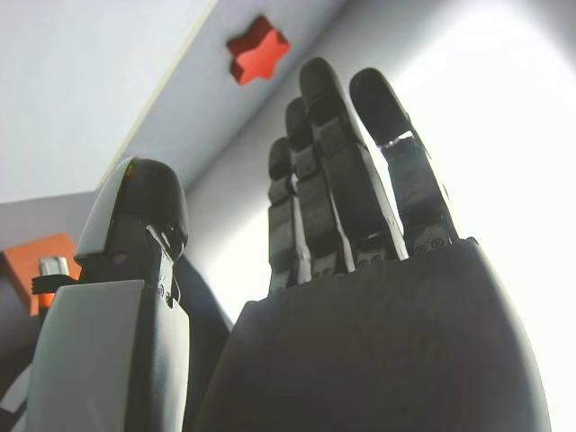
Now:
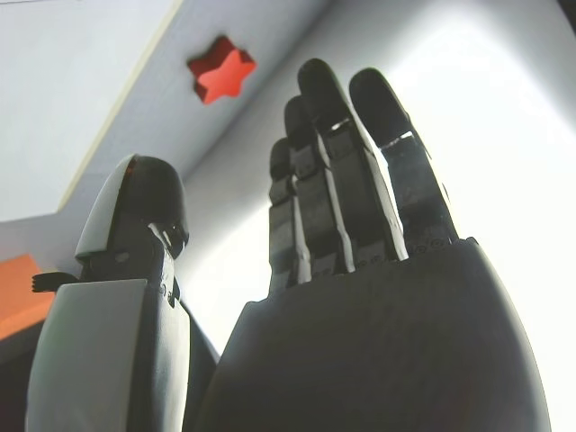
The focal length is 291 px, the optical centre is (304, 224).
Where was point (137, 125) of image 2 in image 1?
[175, 105]
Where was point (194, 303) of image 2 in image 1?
[218, 284]
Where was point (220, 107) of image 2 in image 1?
[254, 89]
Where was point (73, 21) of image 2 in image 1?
out of view
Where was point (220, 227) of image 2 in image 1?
[246, 210]
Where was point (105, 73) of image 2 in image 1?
[154, 50]
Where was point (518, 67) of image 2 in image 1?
[553, 50]
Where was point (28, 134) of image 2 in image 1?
[80, 109]
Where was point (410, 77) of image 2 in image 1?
[442, 60]
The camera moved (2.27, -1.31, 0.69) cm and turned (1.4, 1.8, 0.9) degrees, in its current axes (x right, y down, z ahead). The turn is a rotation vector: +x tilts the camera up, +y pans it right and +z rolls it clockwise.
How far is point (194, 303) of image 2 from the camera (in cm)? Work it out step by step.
Match in image 1: (218, 284)
Lens distortion: small
Corrected for the turn = (218, 284) rotated by (-1.4, -1.8, -0.9) degrees = (208, 294)
Disparity in x = 208 - 194 = 14 px
Pixels from centre = 208 - 304 = -96 px
Depth = (focal length * move right - pixels from centre * move ahead) / disparity = (291 * 2.27 - (-96) * 0.69) / 14 = (660.57 - (-66.24)) / 14 = 726.81 / 14 = 51.9 cm
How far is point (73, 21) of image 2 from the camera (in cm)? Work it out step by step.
Match in image 1: out of view, so can't triangulate
Depth by eye: about 16.0 cm
